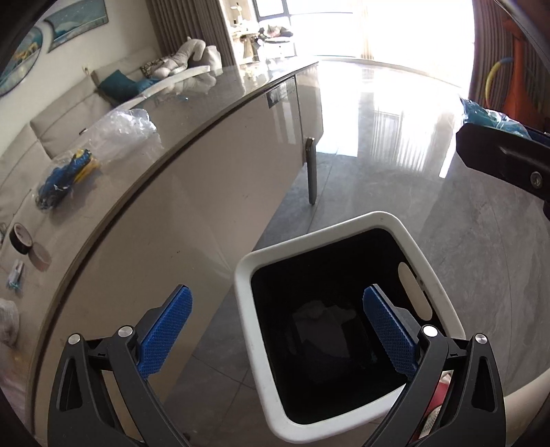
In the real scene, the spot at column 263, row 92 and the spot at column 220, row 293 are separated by 0.32 m, point to point.
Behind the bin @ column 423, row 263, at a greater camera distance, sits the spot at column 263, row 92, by 0.08 m.
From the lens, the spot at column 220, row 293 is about 0.32 m away.
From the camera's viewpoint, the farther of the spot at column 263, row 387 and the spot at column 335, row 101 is the spot at column 335, row 101.
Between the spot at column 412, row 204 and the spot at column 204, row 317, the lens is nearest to the spot at column 204, row 317.
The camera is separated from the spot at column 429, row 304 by 0.17 m.
